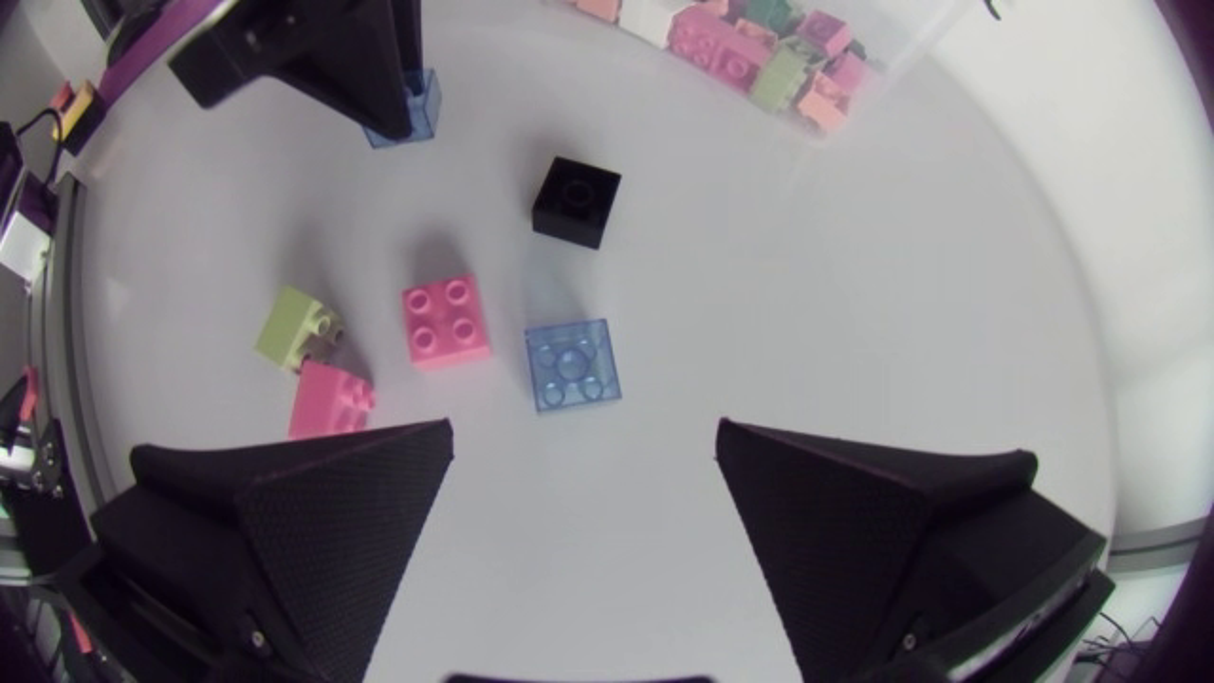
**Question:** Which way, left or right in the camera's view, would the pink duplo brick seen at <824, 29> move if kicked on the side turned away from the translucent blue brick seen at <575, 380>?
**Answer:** left

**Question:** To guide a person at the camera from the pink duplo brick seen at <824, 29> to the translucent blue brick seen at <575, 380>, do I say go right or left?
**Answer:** left

